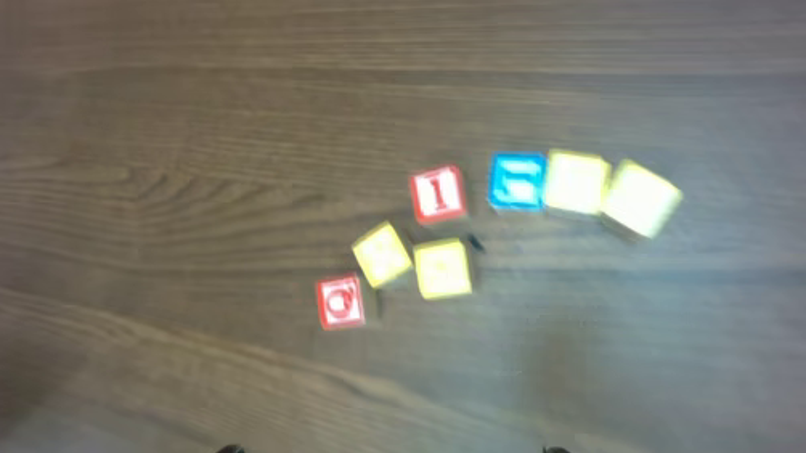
Input: If you cut the photo vertically between the blue-faced block near <514, 190> and the wooden block near <643, 198>, would the wooden block near <643, 198> be on the left-hand piece?
Output: no
Input: Suppose the blue-faced block near <514, 190> slid a tiny bit left within the picture. Would its on-screen distance from the yellow cube near <382, 256> grow?
Output: no
Input: If I nudge the yellow cube near <382, 256> closer to the wooden block near <643, 198>, which way does it travel in the photo, right or left?
Output: right
